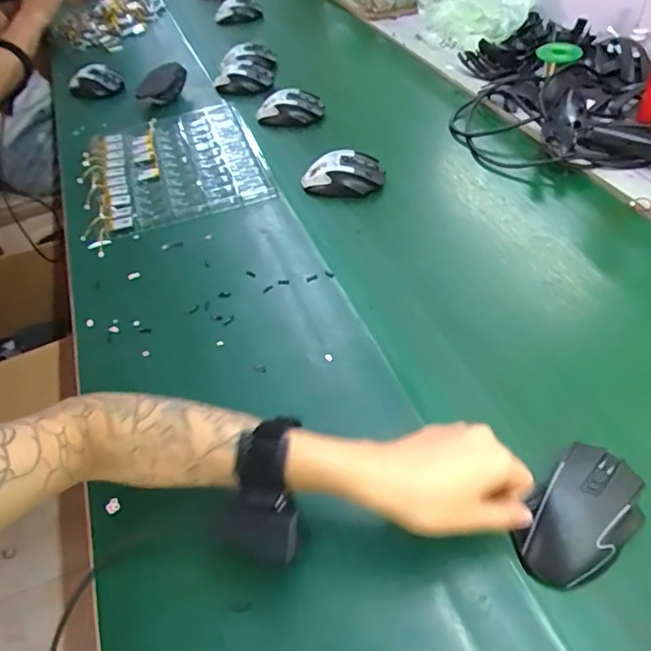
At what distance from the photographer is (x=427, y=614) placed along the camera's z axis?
1.205ft

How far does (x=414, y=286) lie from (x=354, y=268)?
80 millimetres

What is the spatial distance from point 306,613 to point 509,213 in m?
0.546

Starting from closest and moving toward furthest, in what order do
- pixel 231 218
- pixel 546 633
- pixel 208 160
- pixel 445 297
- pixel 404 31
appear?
pixel 546 633, pixel 445 297, pixel 231 218, pixel 208 160, pixel 404 31

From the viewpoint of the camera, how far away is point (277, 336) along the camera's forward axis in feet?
1.823

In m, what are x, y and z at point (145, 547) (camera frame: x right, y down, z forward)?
(-0.143, 0.176, 0.410)

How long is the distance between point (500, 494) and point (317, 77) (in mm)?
1161

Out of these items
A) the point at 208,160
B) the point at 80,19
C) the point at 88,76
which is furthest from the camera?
the point at 80,19

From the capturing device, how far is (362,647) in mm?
356

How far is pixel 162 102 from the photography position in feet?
3.063

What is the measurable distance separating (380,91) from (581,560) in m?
1.038

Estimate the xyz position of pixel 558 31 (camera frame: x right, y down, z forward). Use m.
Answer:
(0.451, -0.568, 0.999)

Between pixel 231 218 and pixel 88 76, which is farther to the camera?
pixel 88 76

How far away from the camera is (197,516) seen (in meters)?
0.424

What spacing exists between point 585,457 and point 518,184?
1.523 feet

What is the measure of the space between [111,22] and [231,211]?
2.764 feet

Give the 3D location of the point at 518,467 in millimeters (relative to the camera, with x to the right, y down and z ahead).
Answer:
(133, 98, 356)

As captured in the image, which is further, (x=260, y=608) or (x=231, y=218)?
(x=231, y=218)

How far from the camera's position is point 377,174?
0.729 metres

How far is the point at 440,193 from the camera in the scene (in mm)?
719

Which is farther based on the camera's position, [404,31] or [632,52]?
[404,31]

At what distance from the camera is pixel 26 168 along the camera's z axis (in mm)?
1194

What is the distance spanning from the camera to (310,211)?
738 millimetres
